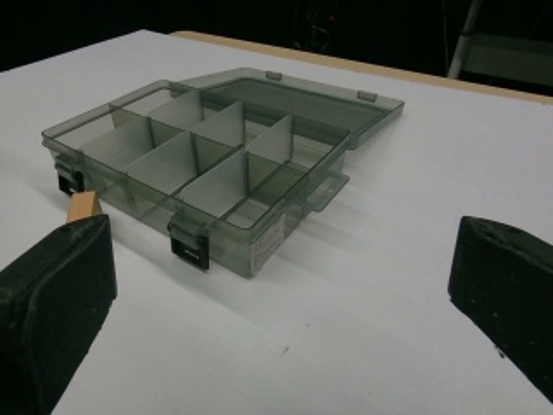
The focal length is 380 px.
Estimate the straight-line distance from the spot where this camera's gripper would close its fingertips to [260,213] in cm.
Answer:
15.1

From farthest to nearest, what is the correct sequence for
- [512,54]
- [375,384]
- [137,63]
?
[512,54]
[137,63]
[375,384]

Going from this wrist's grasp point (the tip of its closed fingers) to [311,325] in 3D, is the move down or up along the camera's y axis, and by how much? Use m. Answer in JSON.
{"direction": "down", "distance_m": 0.055}

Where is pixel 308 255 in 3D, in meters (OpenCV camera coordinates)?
(0.019, 0.030, 0.237)

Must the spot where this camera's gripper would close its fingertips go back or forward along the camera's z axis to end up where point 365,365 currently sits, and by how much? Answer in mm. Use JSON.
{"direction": "forward", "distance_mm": 69}

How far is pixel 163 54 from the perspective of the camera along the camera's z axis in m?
0.537

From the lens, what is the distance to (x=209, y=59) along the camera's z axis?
520 mm

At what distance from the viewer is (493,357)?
0.616 ft

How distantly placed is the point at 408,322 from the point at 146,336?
5.38 inches

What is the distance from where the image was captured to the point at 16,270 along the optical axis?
0.059 m

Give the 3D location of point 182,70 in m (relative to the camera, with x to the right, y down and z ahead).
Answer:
(-0.125, -0.182, 0.488)

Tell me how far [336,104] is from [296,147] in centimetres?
11.3

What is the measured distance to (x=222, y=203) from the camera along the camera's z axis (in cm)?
25.1

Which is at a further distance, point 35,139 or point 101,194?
point 35,139

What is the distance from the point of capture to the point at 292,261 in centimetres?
23.2

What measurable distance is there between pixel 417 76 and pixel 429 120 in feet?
0.455

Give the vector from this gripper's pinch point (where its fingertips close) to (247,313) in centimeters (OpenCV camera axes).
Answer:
(-1.6, 5.1, 8.9)

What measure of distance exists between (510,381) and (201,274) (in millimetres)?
162

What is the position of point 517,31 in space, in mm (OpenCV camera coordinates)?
(891, -652, 1455)

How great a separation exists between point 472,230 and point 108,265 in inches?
3.15

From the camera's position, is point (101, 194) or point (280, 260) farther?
point (101, 194)

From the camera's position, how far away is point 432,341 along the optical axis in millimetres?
193

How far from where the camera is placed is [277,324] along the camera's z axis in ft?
0.648

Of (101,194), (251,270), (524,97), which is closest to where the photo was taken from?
(251,270)

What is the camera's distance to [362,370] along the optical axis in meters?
0.180

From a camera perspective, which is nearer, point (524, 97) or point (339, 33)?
point (524, 97)

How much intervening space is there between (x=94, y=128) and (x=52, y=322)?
0.936 ft
